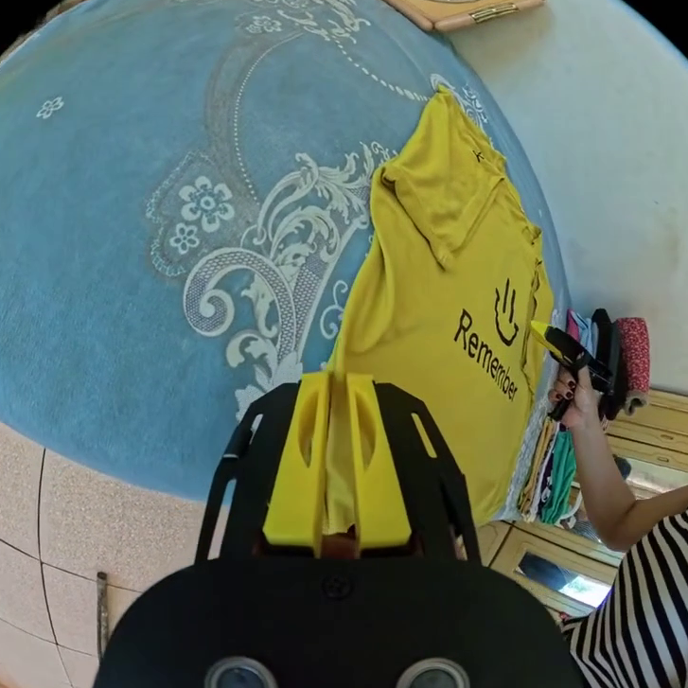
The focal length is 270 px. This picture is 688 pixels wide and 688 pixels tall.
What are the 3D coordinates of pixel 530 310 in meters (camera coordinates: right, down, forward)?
(0.428, -0.090, 0.530)

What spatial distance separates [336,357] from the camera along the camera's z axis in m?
0.205

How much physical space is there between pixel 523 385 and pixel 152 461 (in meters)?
0.674

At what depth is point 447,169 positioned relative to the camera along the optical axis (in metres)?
0.291

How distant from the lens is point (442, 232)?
293 mm

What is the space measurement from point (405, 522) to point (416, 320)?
23.6 cm

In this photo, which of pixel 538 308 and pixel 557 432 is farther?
pixel 557 432

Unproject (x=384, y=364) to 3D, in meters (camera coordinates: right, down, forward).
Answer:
(0.038, 0.019, 0.249)

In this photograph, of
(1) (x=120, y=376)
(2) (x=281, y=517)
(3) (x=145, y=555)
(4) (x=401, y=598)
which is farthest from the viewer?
(3) (x=145, y=555)

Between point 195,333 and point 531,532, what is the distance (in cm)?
199.5

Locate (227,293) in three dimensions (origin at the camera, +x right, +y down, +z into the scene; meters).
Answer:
(-0.077, -0.035, 0.166)

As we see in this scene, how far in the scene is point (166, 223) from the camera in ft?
0.455

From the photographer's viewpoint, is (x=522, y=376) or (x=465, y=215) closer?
(x=465, y=215)

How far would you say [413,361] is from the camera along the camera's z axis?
275mm

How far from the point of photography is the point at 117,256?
12.2 cm

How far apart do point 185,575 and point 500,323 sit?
1.613ft

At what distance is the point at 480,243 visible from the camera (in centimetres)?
36.6

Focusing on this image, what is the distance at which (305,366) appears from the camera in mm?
200

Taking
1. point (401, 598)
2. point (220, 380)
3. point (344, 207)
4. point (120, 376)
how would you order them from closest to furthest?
1. point (401, 598)
2. point (120, 376)
3. point (220, 380)
4. point (344, 207)

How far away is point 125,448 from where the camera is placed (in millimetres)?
125

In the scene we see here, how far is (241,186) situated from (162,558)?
99.2cm

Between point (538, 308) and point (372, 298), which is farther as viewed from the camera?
point (538, 308)

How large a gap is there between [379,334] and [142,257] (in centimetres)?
18.4
